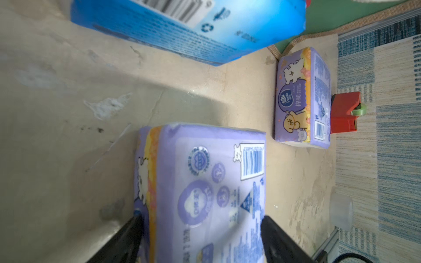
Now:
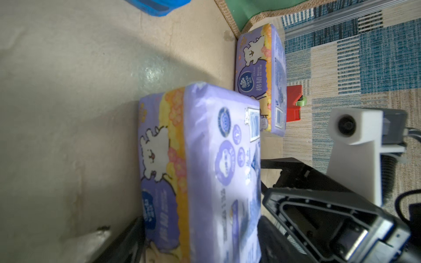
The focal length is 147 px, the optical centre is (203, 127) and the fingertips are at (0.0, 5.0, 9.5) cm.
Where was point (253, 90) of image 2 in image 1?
[292, 106]
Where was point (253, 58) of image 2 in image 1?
[293, 78]
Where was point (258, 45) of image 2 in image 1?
[298, 67]
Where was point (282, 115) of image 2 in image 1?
[323, 127]
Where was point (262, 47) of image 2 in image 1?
[301, 68]
